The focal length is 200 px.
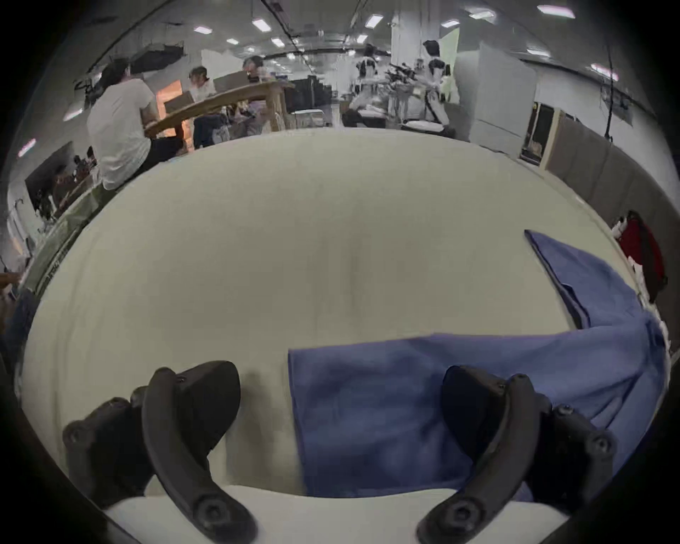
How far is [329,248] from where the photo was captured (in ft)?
0.446

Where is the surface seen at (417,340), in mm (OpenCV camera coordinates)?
(38, 34, 92)

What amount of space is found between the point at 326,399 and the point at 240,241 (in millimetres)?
125

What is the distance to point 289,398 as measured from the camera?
0.075 metres

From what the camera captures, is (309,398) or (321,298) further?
(321,298)

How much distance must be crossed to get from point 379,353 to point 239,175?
27.6cm

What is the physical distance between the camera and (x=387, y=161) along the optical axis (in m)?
0.263

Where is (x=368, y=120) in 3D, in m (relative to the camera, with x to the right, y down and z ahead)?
(0.432, -2.335, 2.523)

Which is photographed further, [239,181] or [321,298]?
[239,181]

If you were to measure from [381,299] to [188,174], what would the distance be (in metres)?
0.396

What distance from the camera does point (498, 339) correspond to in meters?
0.089

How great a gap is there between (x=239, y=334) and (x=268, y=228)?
8.8cm

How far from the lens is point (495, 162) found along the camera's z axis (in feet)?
1.226

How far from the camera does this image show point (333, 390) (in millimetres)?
77

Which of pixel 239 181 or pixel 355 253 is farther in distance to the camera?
pixel 239 181

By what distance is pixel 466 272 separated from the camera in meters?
0.122

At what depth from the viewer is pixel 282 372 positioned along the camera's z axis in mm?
82

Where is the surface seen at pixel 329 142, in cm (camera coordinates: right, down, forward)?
(-2.2, -24.9, 33.6)

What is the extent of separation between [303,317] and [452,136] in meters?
2.901

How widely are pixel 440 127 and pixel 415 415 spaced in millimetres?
2842

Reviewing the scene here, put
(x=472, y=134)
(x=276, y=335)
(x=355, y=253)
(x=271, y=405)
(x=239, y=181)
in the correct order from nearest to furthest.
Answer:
1. (x=271, y=405)
2. (x=276, y=335)
3. (x=355, y=253)
4. (x=239, y=181)
5. (x=472, y=134)

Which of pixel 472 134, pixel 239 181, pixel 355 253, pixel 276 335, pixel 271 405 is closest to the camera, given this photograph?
pixel 271 405

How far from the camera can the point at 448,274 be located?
0.397 feet
